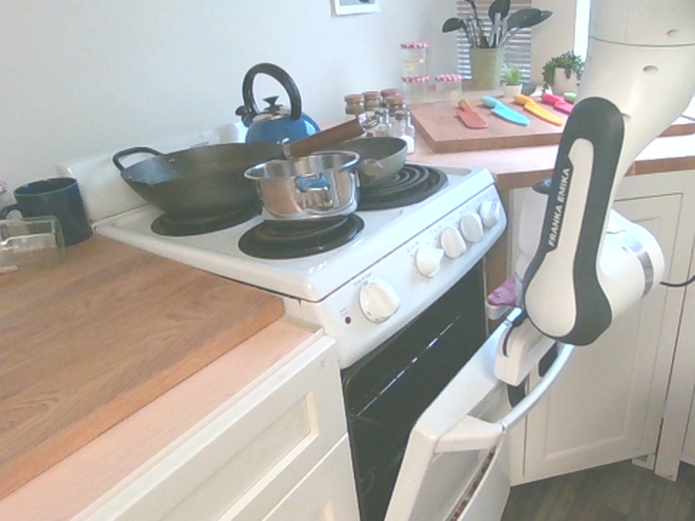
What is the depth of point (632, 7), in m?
0.49
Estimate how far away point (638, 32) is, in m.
0.49
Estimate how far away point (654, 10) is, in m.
0.48
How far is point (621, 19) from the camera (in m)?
0.50
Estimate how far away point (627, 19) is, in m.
0.49
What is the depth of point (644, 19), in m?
0.48
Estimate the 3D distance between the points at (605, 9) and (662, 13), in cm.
5.3
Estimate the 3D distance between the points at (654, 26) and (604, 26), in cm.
4.8
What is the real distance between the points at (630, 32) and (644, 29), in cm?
1.2
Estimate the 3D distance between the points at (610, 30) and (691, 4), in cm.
6.8
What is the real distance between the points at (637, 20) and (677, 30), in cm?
3.4
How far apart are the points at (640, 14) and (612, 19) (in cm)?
2.6
